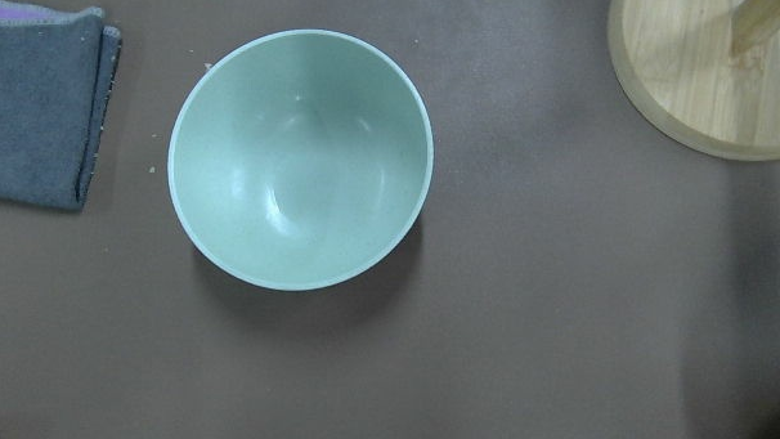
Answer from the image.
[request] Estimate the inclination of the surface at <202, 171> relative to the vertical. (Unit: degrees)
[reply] 28°
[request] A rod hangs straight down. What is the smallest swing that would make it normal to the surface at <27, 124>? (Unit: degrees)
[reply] 3°
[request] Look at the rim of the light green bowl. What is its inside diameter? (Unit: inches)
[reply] 5.0 in
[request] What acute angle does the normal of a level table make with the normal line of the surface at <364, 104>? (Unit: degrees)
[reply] 63°
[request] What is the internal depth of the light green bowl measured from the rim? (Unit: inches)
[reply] 2.0 in
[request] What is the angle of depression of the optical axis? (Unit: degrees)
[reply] 78°
